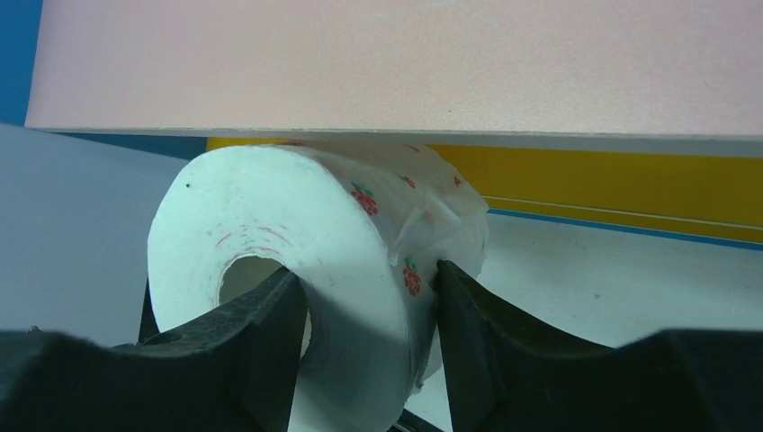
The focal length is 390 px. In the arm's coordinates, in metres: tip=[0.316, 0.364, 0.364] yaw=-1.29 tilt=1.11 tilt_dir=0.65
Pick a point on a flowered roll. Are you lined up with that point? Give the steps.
Flowered roll: pixel (270, 216)
Going straight down, the gripper lands at: (560, 260)
Gap right in the image ≈ -0.005 m
Gap up in the image ≈ 0.014 m
Image right, in the arm's axes = (cos(yaw), sin(yaw)) = (cos(-1.29), sin(-1.29)) = (0.277, -0.961)
Image up, in the arm's axes = (-sin(yaw), cos(yaw)) = (0.961, 0.277)
Move = gap right * image right + gap up * image up = -0.005 * (0.277, -0.961) + 0.014 * (0.961, 0.277) = (0.012, 0.009) m
Goal = tip + move = (0.316, 0.364) + (0.012, 0.009) = (0.328, 0.373) m
Distance to move = sqrt(0.012^2 + 0.009^2) = 0.015 m
Lined up (within 0.02 m)? 0.015 < 0.02, so yes
